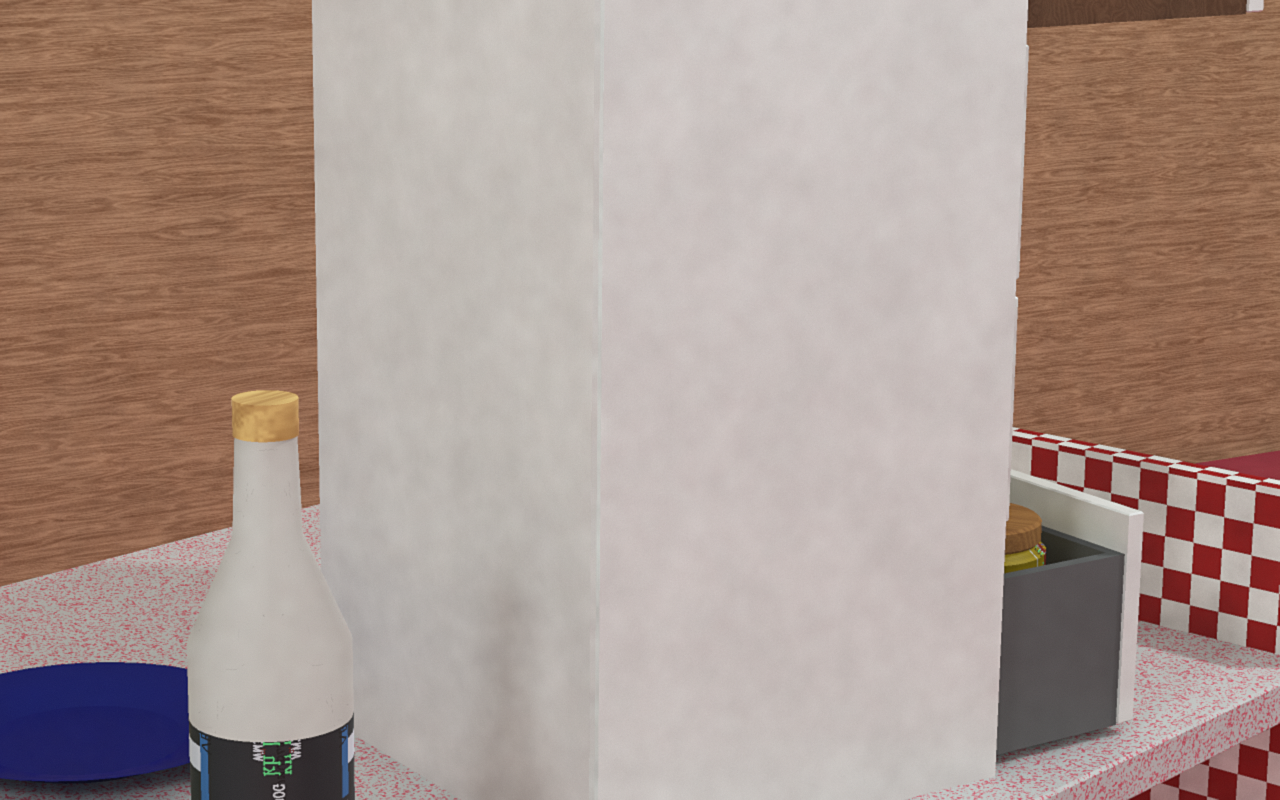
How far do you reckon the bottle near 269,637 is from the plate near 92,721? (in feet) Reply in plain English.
About 1.6 feet apart.
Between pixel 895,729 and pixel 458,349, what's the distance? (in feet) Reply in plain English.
About 1.1 feet apart.
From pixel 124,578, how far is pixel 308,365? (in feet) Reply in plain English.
They're about 7.8 feet apart.
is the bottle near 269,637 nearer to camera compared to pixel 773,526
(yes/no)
Yes
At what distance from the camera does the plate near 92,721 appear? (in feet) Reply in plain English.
The depth is 5.7 feet.
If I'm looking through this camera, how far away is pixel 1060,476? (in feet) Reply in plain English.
About 6.5 feet from the camera.
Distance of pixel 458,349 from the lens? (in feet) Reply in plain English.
Depth: 5.1 feet.
